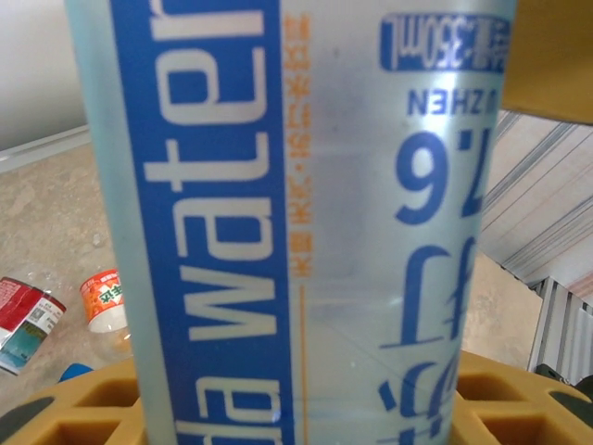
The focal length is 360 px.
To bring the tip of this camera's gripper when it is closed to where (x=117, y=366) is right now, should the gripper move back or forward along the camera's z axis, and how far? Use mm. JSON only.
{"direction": "back", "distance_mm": 18}

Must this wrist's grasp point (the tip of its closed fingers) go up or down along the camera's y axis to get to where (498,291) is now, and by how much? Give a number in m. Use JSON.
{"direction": "down", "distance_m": 0.088}

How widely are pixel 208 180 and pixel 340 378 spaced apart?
0.098ft

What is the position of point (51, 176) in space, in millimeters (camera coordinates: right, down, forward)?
(-327, -59, 485)

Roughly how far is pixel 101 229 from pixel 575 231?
0.75m

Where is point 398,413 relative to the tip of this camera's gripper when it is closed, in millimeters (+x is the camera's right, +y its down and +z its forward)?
(13, -8, -46)

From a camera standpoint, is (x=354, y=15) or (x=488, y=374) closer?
(x=354, y=15)

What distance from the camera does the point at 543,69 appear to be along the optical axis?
3.63 inches

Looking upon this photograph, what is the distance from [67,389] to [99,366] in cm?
35.3

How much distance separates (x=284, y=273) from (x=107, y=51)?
0.03 meters

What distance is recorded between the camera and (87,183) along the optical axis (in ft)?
1.63

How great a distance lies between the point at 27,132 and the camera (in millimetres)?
561

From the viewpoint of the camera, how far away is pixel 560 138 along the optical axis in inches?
22.50

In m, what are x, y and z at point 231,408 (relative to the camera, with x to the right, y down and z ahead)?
(-0.008, 0.026, 0.049)

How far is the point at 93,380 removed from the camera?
0.07m

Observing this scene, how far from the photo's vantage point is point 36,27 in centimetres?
48.1

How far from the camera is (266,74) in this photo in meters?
0.04

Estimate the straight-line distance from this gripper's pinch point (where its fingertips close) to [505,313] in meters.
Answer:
0.61

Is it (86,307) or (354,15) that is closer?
(354,15)

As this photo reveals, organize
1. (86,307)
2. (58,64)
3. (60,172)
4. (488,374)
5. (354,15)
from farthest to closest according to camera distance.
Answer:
(58,64), (60,172), (86,307), (488,374), (354,15)

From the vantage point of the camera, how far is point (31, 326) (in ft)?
1.04

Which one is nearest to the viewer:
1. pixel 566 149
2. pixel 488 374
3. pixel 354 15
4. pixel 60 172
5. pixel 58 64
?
pixel 354 15

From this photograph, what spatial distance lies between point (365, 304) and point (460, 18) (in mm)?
33

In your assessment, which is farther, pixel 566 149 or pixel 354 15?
pixel 566 149

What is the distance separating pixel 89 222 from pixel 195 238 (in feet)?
1.59

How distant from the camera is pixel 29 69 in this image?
0.51 metres

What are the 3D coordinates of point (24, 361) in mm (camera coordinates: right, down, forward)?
(-237, 124, 315)
